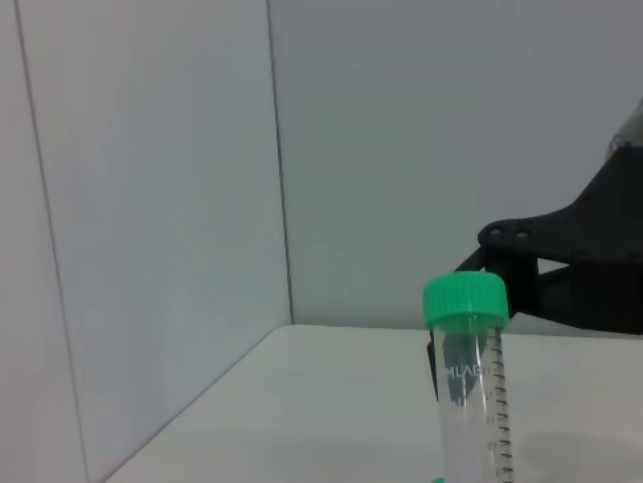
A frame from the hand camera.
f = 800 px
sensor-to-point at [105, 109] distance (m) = 0.573
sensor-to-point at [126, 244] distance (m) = 0.601
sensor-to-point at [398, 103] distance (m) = 0.833
